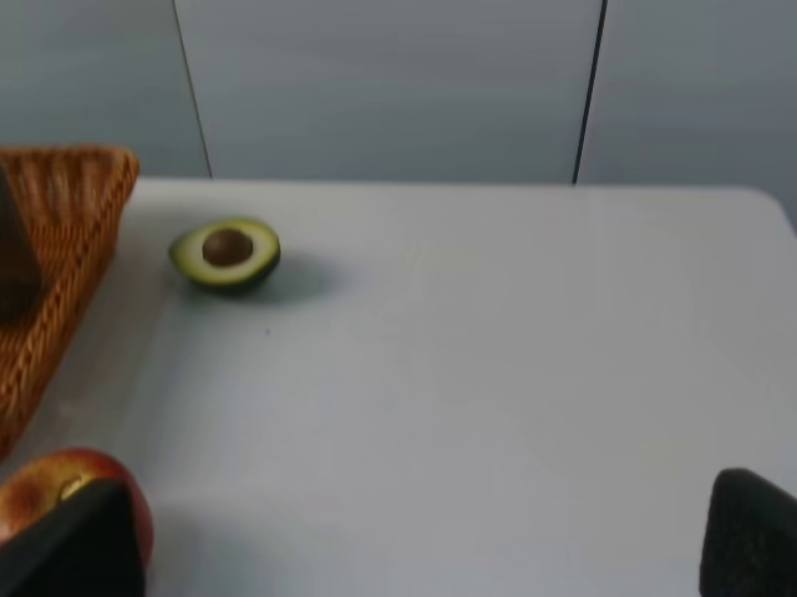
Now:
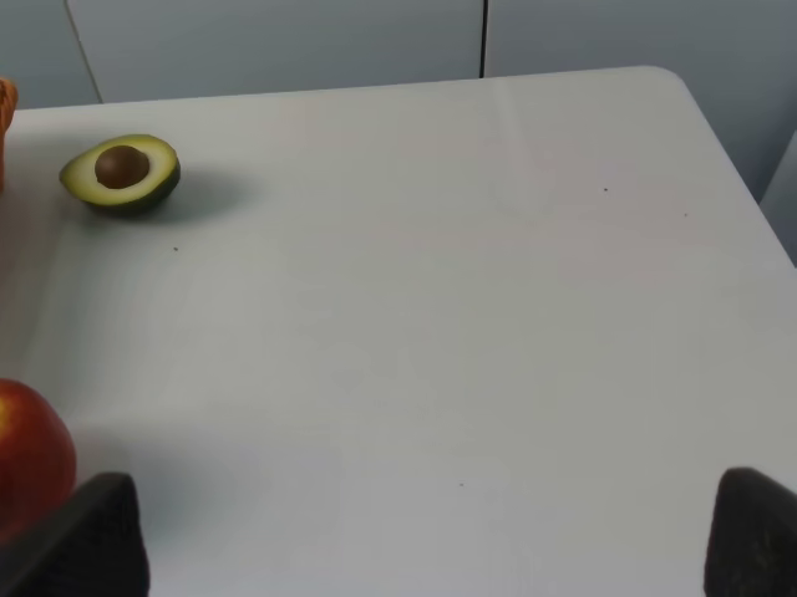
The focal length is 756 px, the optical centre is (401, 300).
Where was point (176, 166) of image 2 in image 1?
[277, 251]
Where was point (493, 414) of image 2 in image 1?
[566, 541]
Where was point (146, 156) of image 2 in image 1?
[251, 239]
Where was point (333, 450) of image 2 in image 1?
[399, 558]
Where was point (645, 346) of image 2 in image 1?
hidden
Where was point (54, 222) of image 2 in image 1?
[158, 292]
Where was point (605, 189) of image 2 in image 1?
[697, 313]
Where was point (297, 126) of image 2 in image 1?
[393, 219]
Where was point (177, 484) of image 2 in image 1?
[245, 572]
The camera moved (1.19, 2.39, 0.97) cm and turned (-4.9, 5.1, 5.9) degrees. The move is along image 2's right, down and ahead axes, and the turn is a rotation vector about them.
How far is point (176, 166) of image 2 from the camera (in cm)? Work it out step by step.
Same point in image 1: (277, 251)
Lens distortion: small
With the camera's turn undone = (277, 251) rotated by (4.9, -5.1, -5.9) degrees = (197, 201)
Disparity in y = 201 - 166 = 35 px
Pixels from centre = 201 - 300 = -99 px
Depth = (focal length * move down - pixels from centre * move ahead) / disparity = (756 * 2.39 - (-99) * 0.97) / 35 = (1806.84 - (-96.03)) / 35 = 1902.87 / 35 = 54.4 cm
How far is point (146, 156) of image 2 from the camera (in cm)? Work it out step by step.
Same point in image 1: (251, 239)
Lens distortion: small
With the camera's turn undone = (251, 239) rotated by (4.9, -5.1, -5.9) degrees = (169, 191)
Disparity in y = 191 - 156 = 35 px
Pixels from centre = 191 - 300 = -109 px
Depth = (focal length * move down - pixels from centre * move ahead) / disparity = (756 * 2.39 - (-109) * 0.97) / 35 = (1806.84 - (-105.73)) / 35 = 1912.57 / 35 = 54.6 cm
